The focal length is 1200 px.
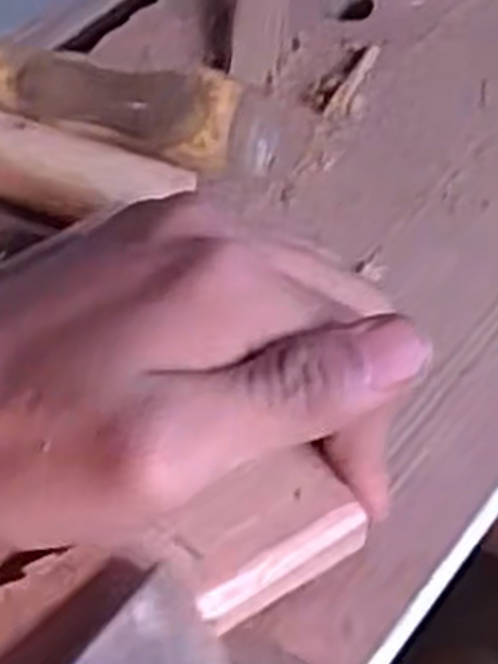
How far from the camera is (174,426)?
0.239 m

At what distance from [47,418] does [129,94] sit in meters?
0.169

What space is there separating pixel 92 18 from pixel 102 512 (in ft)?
0.873

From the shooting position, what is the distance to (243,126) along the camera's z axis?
368mm

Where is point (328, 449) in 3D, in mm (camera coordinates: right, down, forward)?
(19, 28, 290)

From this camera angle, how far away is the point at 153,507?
245 mm

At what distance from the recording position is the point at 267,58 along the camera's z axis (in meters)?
0.423

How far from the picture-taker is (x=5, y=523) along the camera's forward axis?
25.5 centimetres

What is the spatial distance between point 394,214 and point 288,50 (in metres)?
0.081

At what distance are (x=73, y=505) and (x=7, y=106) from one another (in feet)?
0.607

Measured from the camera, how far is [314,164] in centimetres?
40.8

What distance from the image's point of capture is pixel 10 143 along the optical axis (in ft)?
1.241

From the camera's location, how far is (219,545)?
287 millimetres

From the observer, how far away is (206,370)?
0.832ft

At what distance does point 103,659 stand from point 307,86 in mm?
237

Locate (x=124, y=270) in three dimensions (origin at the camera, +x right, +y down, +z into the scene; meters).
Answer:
(-0.028, -0.014, 0.265)

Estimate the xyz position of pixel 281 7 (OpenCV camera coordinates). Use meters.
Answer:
(0.012, -0.119, 0.440)

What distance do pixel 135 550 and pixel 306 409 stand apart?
0.205 feet
